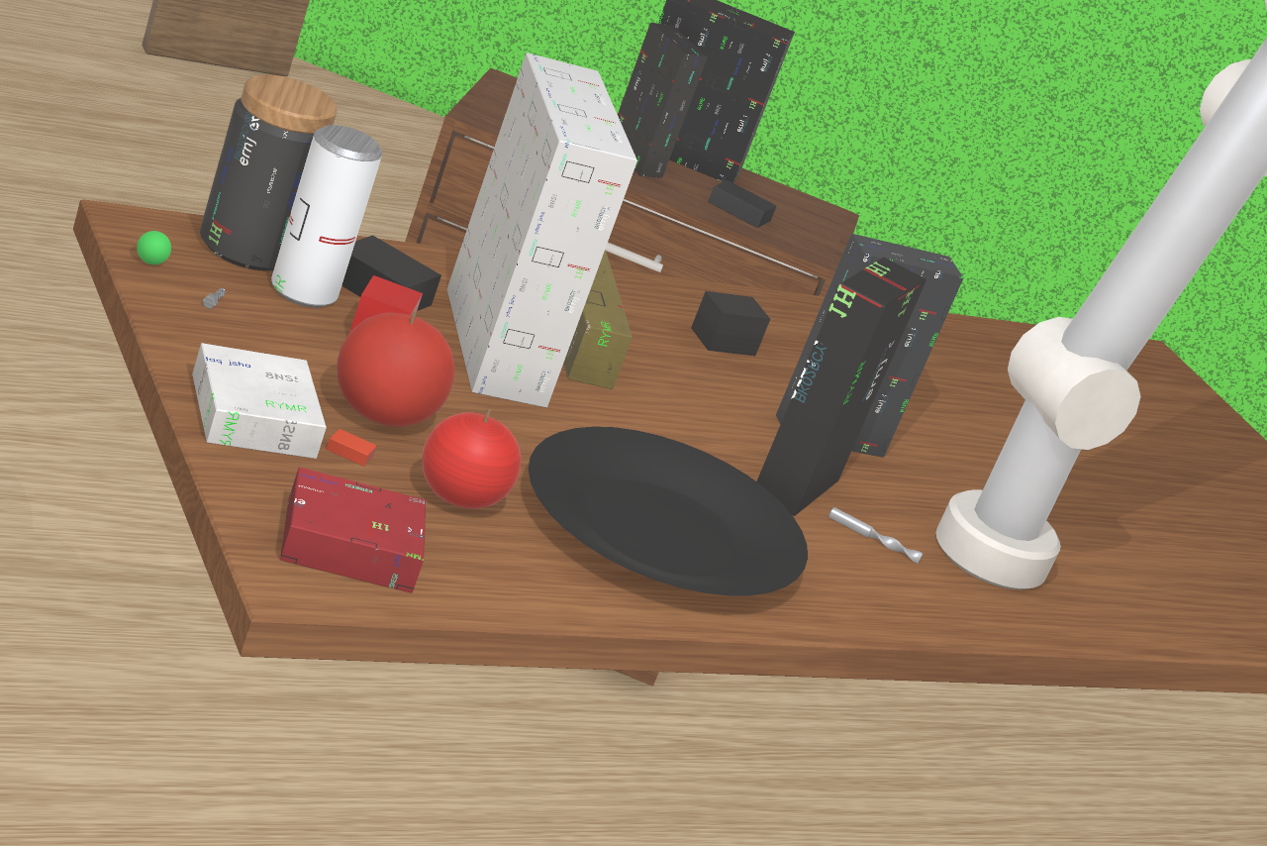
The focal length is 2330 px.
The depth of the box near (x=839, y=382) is 1.72m.
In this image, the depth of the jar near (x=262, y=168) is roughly 1.77m.
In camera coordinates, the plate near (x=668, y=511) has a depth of 1.70m.
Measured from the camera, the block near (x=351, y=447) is 1.61m away.
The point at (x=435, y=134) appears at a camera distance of 4.64m.
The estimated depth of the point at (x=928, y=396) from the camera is 2.04m.
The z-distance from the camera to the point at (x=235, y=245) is 1.80m.
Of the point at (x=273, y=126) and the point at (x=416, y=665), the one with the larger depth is the point at (x=416, y=665).
